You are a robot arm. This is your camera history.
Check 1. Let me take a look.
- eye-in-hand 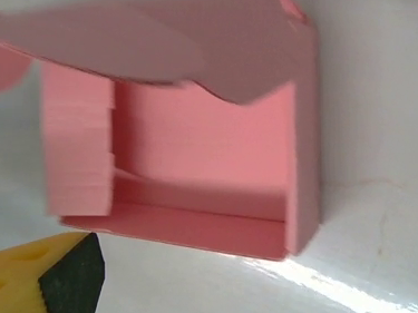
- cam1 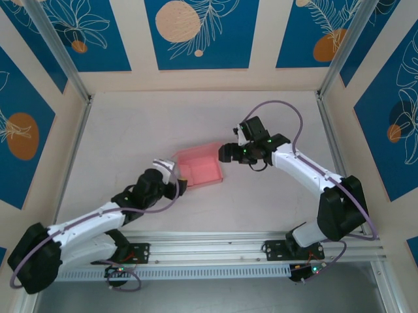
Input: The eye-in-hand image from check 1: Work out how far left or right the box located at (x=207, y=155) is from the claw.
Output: I need to move sideways to line up with the box located at (x=207, y=155), and the move is 1.3 in left.
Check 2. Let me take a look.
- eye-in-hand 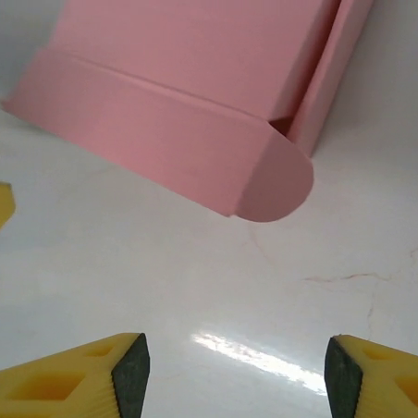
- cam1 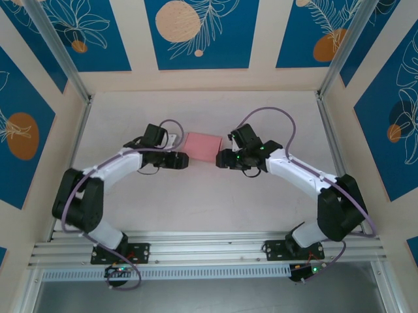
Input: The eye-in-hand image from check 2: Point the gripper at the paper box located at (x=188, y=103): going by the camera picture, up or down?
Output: To point straight at the paper box located at (x=188, y=103), the robot's hand shifts in its camera picture up.
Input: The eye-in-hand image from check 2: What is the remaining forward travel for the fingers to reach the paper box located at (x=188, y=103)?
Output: Ignoring sideways offset, the paper box located at (x=188, y=103) is ahead of the fingertips along the tool axis by 3.6 in.
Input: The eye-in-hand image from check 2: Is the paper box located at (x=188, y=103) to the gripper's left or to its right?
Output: Relative to the gripper, the paper box located at (x=188, y=103) is on the left.
